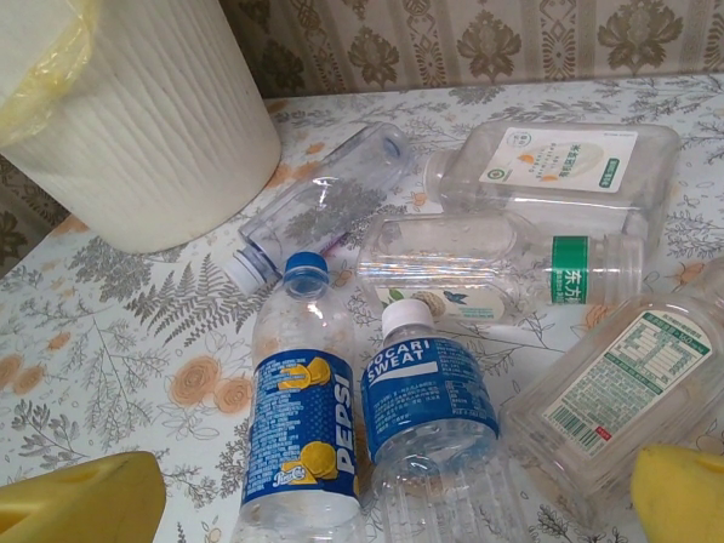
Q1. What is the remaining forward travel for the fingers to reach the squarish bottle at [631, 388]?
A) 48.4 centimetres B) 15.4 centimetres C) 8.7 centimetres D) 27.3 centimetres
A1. C

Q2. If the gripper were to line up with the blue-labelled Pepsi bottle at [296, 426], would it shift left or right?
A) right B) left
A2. B

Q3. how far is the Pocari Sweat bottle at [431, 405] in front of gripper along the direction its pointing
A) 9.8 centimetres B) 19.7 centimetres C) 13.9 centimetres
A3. A

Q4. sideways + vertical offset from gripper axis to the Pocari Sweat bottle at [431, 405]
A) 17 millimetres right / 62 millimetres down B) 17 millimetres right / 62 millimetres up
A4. A

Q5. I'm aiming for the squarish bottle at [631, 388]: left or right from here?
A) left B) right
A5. B

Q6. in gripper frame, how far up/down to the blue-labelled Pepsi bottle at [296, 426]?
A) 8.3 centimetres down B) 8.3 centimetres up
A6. A

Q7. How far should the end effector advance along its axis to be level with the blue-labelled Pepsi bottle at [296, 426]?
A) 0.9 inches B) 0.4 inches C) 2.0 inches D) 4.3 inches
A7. D

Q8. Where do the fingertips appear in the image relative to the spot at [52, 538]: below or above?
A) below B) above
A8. B

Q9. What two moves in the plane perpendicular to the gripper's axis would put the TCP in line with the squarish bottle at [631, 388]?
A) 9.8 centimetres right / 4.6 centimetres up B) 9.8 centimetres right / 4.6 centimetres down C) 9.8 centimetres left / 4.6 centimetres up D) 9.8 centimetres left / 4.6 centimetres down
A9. B

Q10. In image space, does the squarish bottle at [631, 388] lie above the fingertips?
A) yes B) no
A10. A

